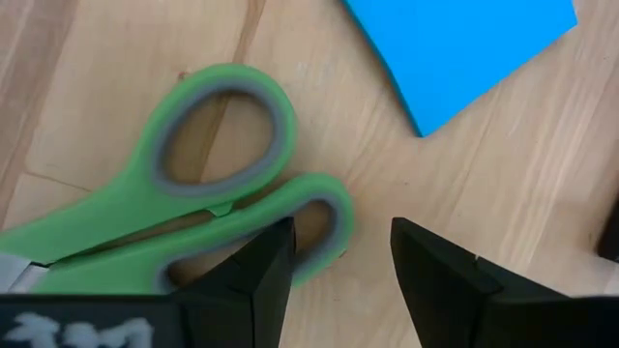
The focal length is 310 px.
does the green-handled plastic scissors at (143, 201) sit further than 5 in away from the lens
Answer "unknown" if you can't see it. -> Nope
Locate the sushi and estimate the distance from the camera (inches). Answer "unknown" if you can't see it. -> unknown
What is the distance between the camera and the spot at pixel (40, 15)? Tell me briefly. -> It's roughly 3 in from the lens.
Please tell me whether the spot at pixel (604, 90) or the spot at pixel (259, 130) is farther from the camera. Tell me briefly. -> The spot at pixel (604, 90), I'd say.
